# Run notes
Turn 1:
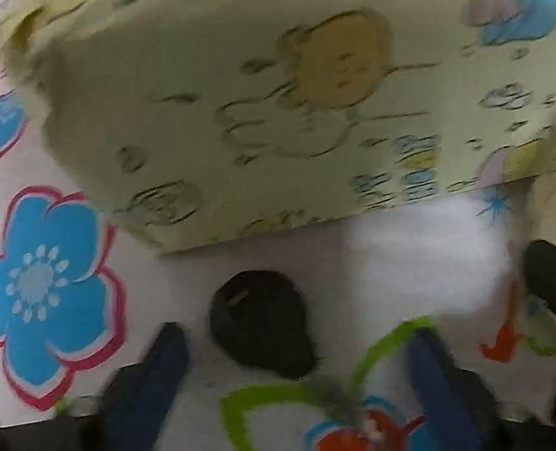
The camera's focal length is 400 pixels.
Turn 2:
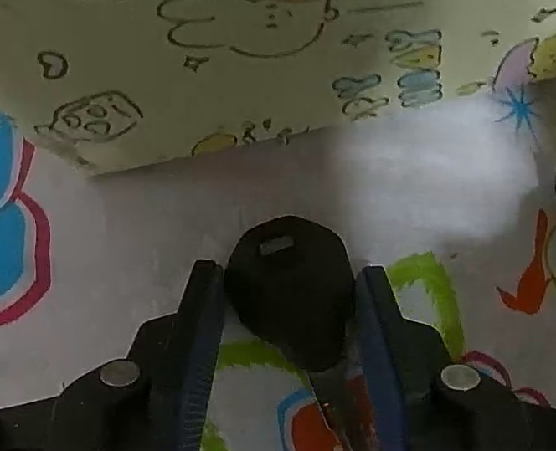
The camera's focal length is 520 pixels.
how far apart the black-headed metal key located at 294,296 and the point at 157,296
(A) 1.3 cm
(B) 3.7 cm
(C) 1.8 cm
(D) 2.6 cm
(B) 3.7 cm
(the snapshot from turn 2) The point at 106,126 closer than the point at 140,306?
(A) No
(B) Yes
(B) Yes
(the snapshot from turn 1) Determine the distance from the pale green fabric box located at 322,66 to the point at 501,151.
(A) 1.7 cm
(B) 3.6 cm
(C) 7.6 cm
(C) 7.6 cm
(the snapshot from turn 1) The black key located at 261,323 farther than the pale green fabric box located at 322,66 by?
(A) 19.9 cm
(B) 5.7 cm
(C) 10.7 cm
(B) 5.7 cm
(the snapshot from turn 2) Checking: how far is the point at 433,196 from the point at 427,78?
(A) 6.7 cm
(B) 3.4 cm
(B) 3.4 cm
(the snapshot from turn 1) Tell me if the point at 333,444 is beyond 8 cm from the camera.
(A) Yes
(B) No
(A) Yes
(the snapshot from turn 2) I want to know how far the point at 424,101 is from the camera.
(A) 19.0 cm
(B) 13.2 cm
(B) 13.2 cm
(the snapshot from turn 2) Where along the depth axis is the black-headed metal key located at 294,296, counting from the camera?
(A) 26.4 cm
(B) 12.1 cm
(B) 12.1 cm
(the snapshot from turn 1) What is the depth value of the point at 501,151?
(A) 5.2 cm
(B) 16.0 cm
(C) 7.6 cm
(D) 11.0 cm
(D) 11.0 cm
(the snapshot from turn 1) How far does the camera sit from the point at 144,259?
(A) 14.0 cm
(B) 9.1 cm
(A) 14.0 cm
